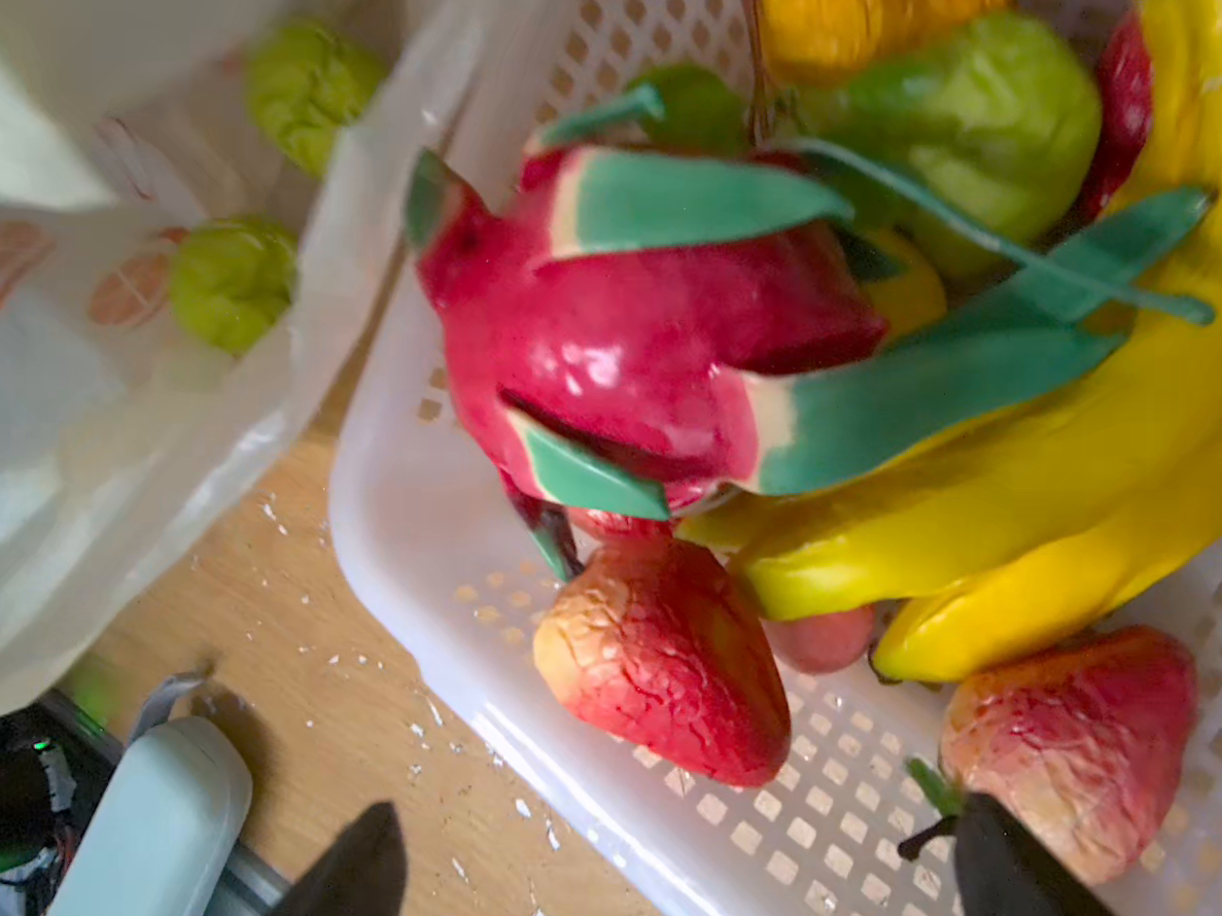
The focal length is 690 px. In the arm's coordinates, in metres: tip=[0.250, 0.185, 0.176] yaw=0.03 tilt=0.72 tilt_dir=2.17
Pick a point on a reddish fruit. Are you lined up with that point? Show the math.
Reddish fruit: at (655, 660)
Going straight down, the gripper lands at: (849, 664)
Error right in the image ≈ -0.030 m
Error up in the image ≈ 0.011 m
Image right, in the arm's axes = (cos(yaw), sin(yaw)) = (cos(0.03), sin(0.03)) = (1.000, 0.030)
Image up, in the arm's axes = (-sin(yaw), cos(yaw)) = (-0.030, 1.000)
Move = error right * image right + error up * image up = -0.030 * (1.000, 0.030) + 0.011 * (-0.030, 1.000) = (-0.030, 0.010) m
Goal = tip + move = (0.250, 0.185) + (-0.030, 0.010) = (0.220, 0.195) m
Distance to move = sqrt((-0.030)^2 + 0.010^2) = 0.032 m
Lined up (within 0.02 m)? 0.032 >= 0.02, so no
